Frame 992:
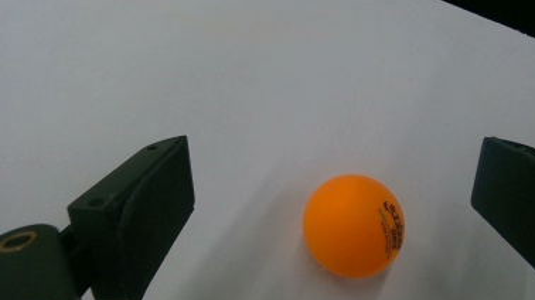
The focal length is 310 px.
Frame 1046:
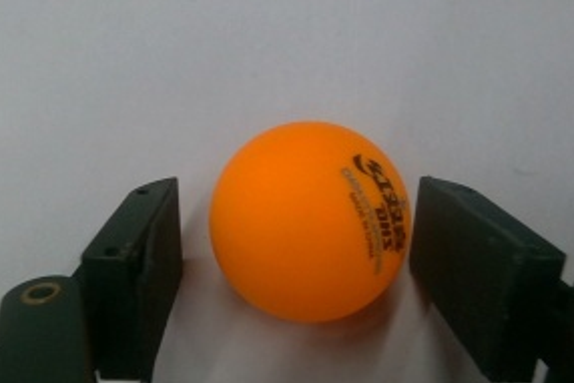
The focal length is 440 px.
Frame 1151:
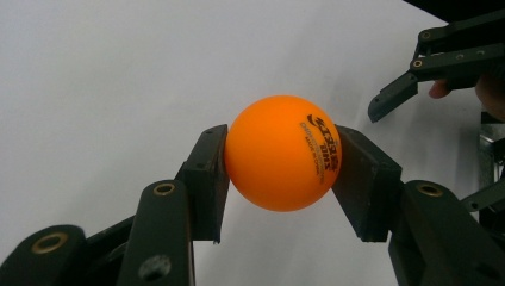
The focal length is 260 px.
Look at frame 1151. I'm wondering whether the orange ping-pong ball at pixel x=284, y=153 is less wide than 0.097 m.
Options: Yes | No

Yes

